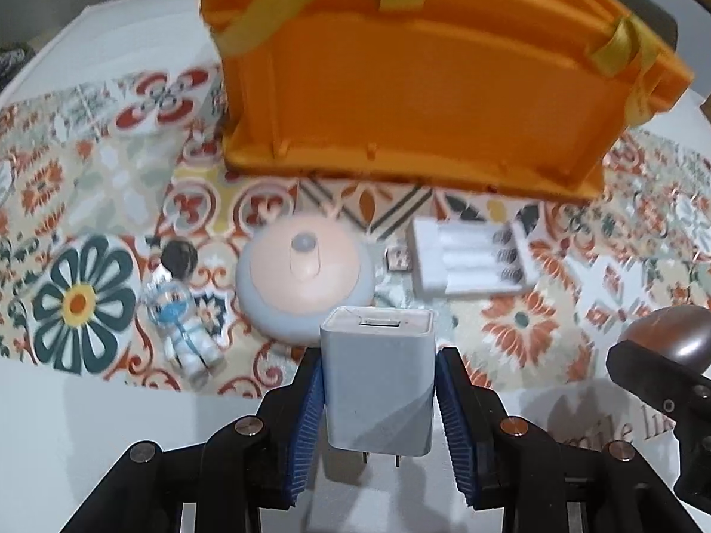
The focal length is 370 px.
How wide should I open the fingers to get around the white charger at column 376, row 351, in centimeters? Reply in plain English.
Something like 3.3 centimeters.
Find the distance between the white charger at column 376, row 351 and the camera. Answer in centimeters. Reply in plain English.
Roughly 10.5 centimeters.
